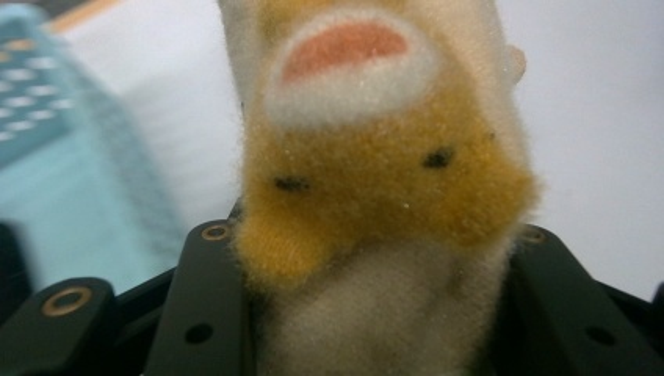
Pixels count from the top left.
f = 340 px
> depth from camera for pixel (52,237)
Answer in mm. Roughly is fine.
221 millimeters.
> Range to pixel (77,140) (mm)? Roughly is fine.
Looks like 241 millimeters.
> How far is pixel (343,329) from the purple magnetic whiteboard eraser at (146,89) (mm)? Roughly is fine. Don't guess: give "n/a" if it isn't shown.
n/a
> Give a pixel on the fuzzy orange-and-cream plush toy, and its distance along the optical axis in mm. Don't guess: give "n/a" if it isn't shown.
(376,188), 53 millimeters
